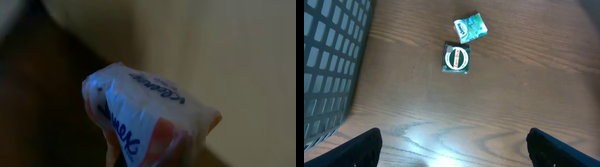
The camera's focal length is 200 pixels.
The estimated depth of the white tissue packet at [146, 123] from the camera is 7 centimeters.
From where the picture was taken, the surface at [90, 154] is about 21 centimeters away.
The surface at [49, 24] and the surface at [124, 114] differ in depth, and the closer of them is the surface at [124, 114].
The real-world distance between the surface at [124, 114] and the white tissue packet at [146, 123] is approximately 1 centimeter.
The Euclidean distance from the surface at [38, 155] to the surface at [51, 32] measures 12 centimeters.
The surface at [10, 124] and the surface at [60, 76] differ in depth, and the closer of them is the surface at [10, 124].
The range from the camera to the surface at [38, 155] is 18 centimeters.
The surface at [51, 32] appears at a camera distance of 20 centimeters.
